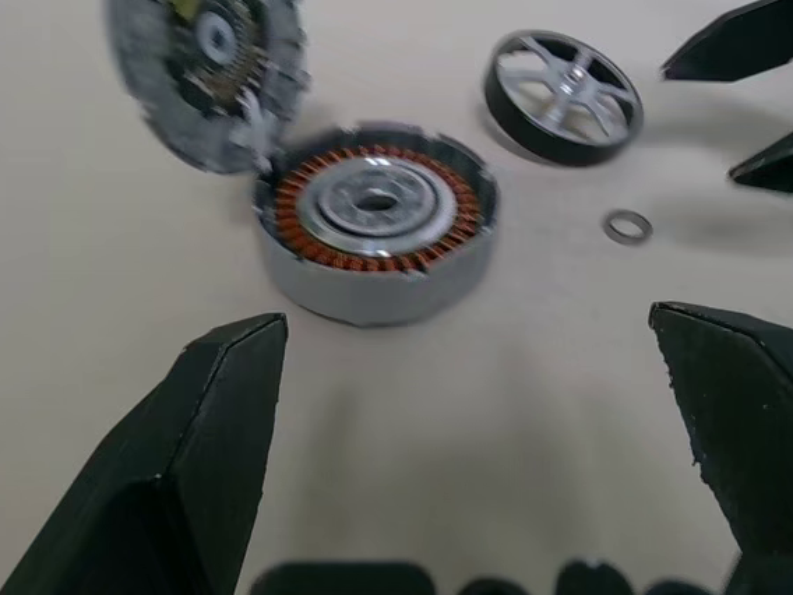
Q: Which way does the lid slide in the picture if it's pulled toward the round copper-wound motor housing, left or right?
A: right
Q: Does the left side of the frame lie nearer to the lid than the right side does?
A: yes
